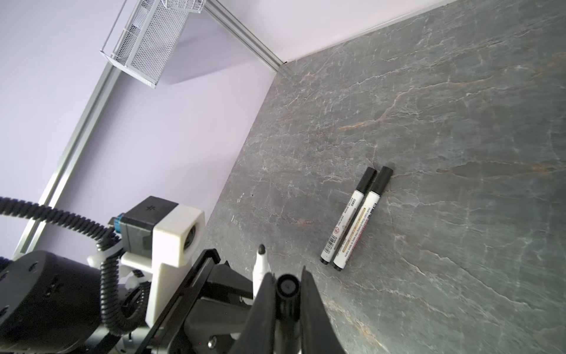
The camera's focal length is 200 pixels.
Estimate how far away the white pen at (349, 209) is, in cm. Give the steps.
Actual size ≈ 13.6 cm
Opposite edges: (322, 262), (372, 168)
Apparent size = √((372 - 322)² + (262 - 168)²) = 106 px
Depth = focal length × actual size / apparent size = 200 × 13.6 / 106 = 25.7 cm
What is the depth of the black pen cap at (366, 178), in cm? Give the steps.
Actual size ≈ 3.4 cm
Opposite edges: (360, 192), (372, 168)
Apparent size = √((372 - 360)² + (192 - 168)²) = 27 px
Depth = focal length × actual size / apparent size = 200 × 3.4 / 27 = 25.2 cm
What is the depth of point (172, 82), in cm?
58.5
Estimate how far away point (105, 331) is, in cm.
16.4
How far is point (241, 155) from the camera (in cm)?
66.2
